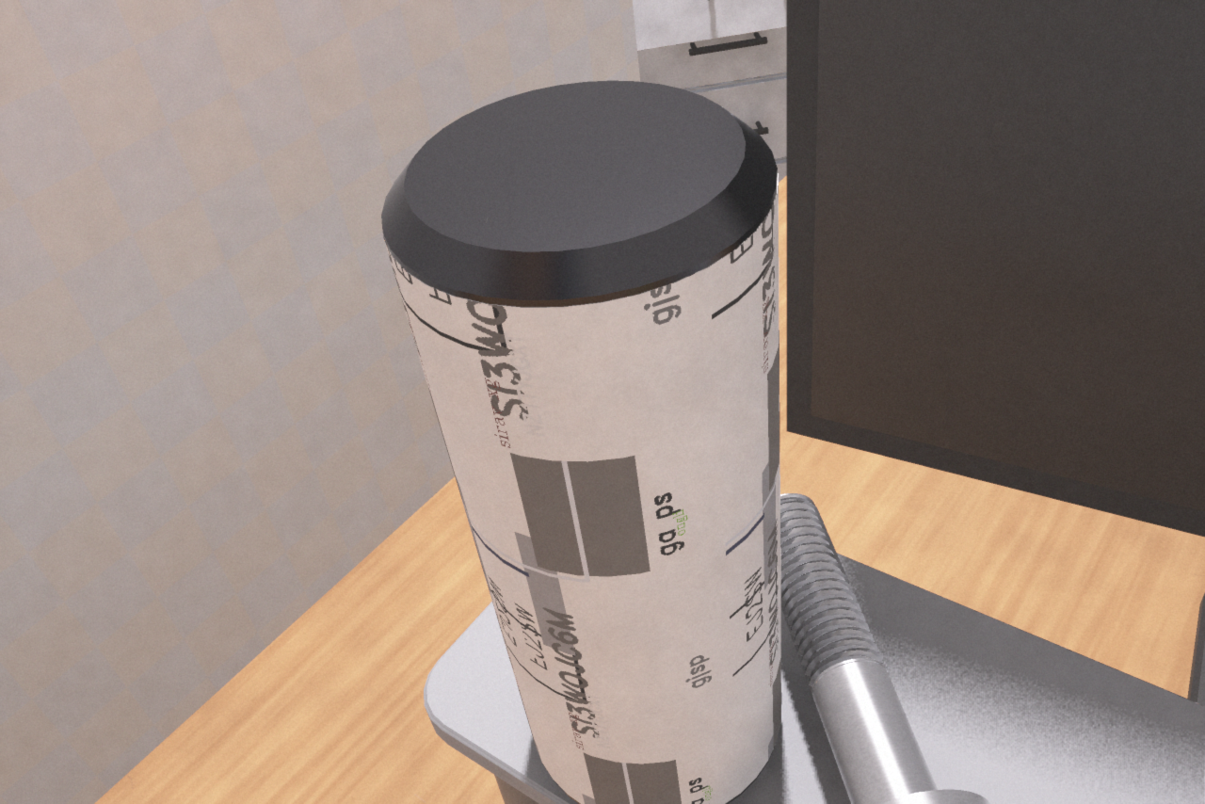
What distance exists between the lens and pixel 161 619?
73.3 centimetres

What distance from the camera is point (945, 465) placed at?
0.347 m

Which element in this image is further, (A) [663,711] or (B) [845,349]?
(B) [845,349]

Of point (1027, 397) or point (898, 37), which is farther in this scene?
point (1027, 397)

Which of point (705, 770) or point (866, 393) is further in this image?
point (866, 393)

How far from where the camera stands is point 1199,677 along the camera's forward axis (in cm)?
38.4

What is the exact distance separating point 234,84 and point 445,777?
0.448 meters

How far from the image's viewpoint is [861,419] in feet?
1.151

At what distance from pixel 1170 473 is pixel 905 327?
0.287 ft

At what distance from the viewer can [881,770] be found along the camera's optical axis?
186 millimetres

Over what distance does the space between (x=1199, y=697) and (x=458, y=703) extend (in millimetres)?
291

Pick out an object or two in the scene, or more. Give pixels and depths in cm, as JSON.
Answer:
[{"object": "can", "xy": [612, 419], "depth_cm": 13.2}]

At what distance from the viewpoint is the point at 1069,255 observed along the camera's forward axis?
278 mm

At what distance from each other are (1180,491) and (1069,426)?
0.121 ft

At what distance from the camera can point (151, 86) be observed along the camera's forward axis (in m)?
0.598

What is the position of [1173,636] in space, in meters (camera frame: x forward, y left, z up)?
(0.409, -0.224, -0.092)

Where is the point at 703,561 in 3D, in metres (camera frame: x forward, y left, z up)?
(0.155, -0.015, -0.024)

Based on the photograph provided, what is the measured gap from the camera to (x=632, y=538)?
147 millimetres
